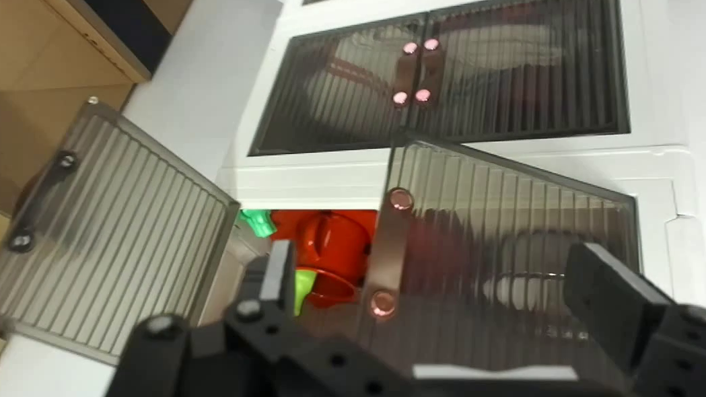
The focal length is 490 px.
As seen in the photo, which lies farther from the camera: the spot at pixel (344, 153) or the spot at pixel (271, 95)?
Options: the spot at pixel (344, 153) | the spot at pixel (271, 95)
=> the spot at pixel (271, 95)
Would you say the spot at pixel (329, 5) or the spot at pixel (475, 343) is farther from the camera?
Options: the spot at pixel (329, 5) | the spot at pixel (475, 343)
=> the spot at pixel (329, 5)
How far do you reckon the spot at pixel (475, 343) is from the spot at pixel (103, 156)?
Options: 19.8 cm | 35.4 cm | 11.1 cm | 63.3 cm
=> 35.4 cm
What's the as-the-crow-flies distance from the spot at pixel (329, 5) to the spot at pixel (271, 95)?
Options: 8.5 cm | 14.9 cm
=> 14.9 cm
The spot at pixel (103, 156) nearer to the lens than the spot at pixel (665, 348)?
Options: Yes | No
=> No
camera to the spot at pixel (591, 129) distance pls
Options: 11.3 cm | 21.9 cm | 42.7 cm | 83.1 cm
=> 42.7 cm
